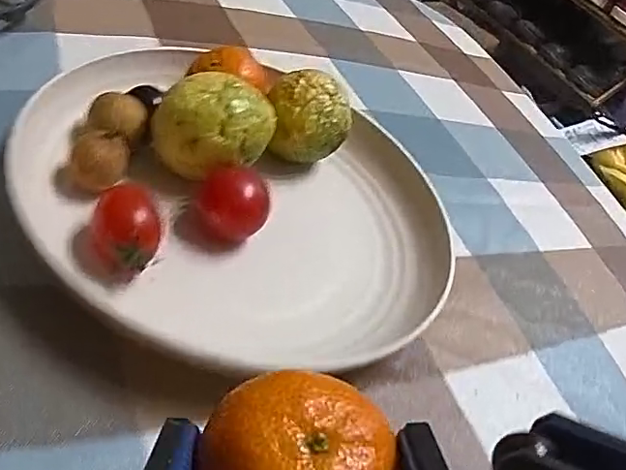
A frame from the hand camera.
A list sorted from nearest to farthest from the camera puts the tomato at (234, 200) before the orange at (299, 458). Is that order wrong or correct?
Answer: Wrong.
Someone sharing the camera's viewpoint is told to glance toward the large yellow-green fruit at (213, 117). With 12 o'clock straight ahead, should they glance nearer 9 o'clock or 3 o'clock?
Answer: 9 o'clock.
